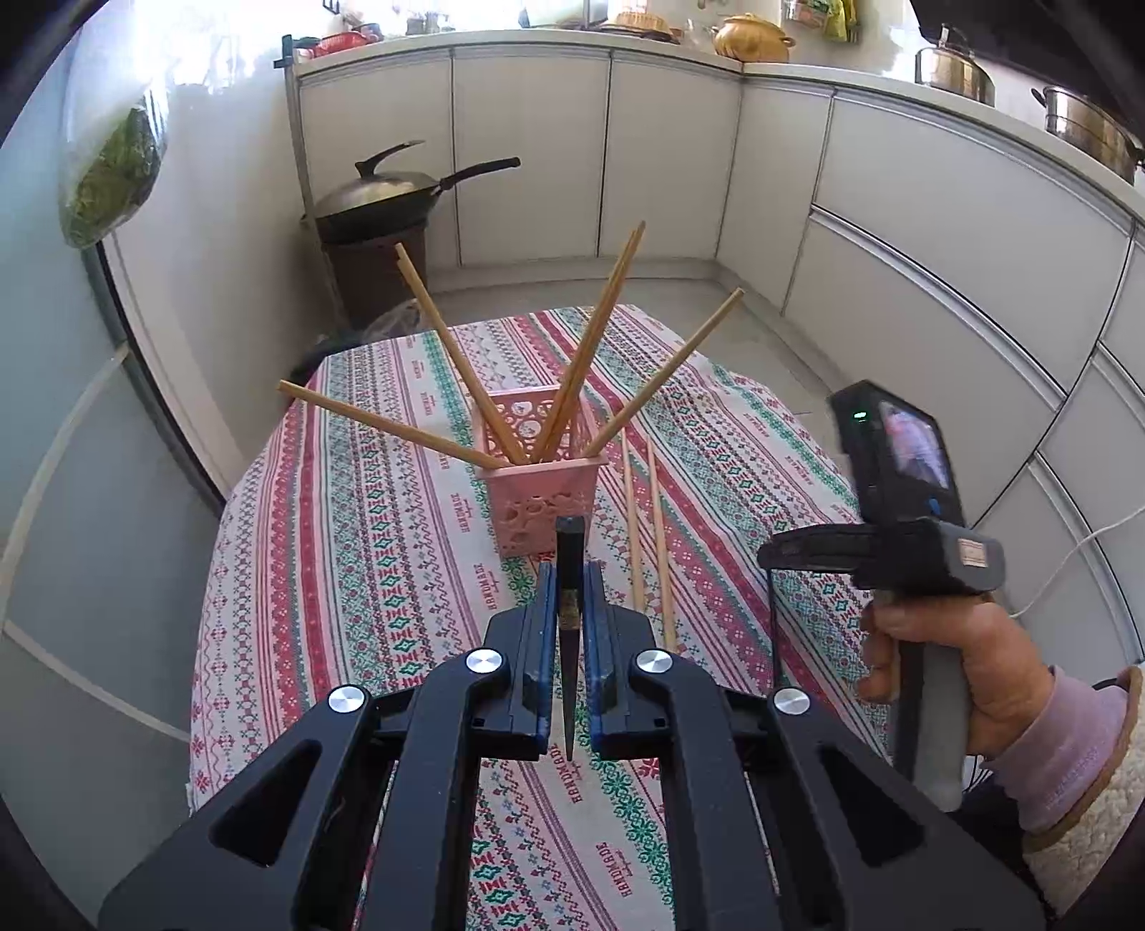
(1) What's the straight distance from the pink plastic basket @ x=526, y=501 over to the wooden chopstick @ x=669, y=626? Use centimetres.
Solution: 13.0
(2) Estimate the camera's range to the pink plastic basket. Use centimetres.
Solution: 27.6
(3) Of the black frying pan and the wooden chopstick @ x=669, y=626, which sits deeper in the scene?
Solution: black frying pan
